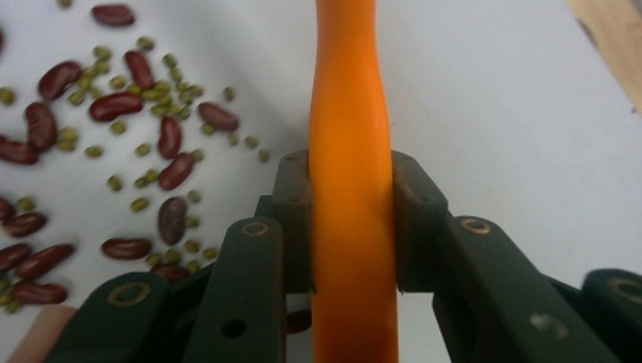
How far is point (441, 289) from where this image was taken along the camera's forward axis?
7.6 cm

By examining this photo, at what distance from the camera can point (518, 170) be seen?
7.26 inches

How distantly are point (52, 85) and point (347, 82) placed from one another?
10.3 centimetres

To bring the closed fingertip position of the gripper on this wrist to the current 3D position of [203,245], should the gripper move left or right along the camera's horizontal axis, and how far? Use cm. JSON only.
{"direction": "left", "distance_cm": 5.3}

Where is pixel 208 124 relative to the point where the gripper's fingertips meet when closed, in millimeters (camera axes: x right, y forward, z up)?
(-53, 16, 29)

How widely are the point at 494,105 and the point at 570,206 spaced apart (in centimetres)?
8.0

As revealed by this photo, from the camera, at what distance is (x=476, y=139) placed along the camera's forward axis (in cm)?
17.5

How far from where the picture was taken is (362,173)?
78mm

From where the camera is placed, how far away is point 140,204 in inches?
4.63

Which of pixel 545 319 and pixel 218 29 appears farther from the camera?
pixel 218 29

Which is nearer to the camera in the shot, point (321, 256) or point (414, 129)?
point (321, 256)

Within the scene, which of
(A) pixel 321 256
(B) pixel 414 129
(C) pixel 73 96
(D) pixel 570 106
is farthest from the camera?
(D) pixel 570 106

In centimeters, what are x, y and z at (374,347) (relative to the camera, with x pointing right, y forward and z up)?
(1.3, 7.8, -3.9)

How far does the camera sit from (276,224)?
0.240 ft

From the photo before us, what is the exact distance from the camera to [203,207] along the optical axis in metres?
0.126

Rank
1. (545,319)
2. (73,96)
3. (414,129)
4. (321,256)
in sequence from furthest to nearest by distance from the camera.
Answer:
1. (414,129)
2. (73,96)
3. (321,256)
4. (545,319)

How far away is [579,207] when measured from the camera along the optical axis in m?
0.199

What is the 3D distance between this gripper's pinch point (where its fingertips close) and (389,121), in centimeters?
6.2

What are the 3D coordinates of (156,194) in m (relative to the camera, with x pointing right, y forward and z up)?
(-0.060, 0.121, -0.005)

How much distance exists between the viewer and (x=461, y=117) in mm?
173

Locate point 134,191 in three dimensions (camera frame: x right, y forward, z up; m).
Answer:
(-0.067, 0.119, -0.004)

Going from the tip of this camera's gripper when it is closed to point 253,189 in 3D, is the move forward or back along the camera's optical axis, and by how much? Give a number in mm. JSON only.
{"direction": "forward", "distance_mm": 21}

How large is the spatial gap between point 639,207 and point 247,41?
269mm

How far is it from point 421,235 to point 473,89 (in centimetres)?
13.4

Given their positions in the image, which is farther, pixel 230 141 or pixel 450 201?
pixel 450 201

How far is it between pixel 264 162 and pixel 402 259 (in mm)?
75
